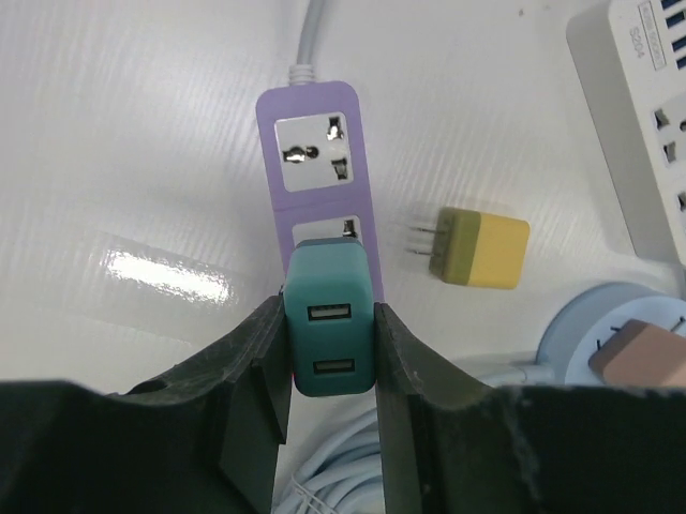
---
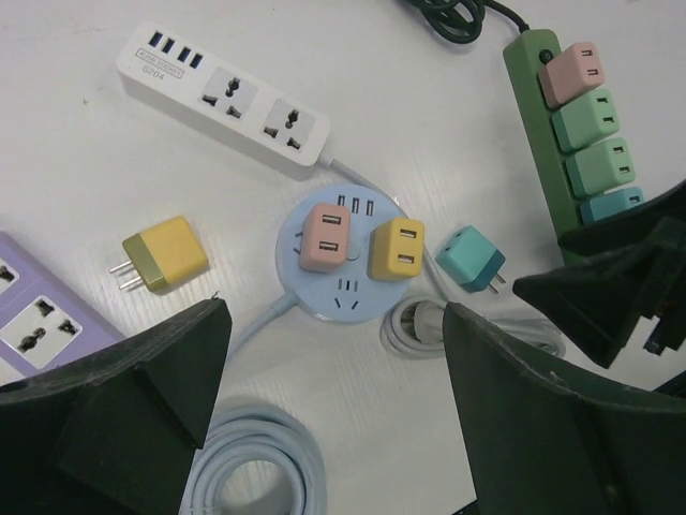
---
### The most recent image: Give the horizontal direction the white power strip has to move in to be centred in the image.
Right.

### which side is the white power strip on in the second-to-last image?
Right.

